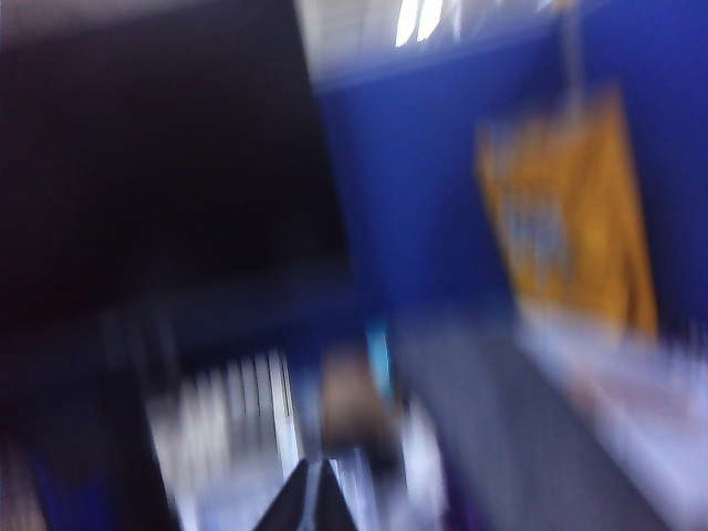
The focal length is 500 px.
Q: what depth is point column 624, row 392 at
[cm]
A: Roughly 38.5 centimetres.
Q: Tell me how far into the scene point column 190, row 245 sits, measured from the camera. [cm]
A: Roughly 61.0 centimetres.
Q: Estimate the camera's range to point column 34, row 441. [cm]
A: Roughly 66.0 centimetres.
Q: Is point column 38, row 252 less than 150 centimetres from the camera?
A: Yes.
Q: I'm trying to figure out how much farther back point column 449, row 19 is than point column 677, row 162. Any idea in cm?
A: Roughly 11.2 centimetres.
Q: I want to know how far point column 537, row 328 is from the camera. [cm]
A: Roughly 48.7 centimetres.
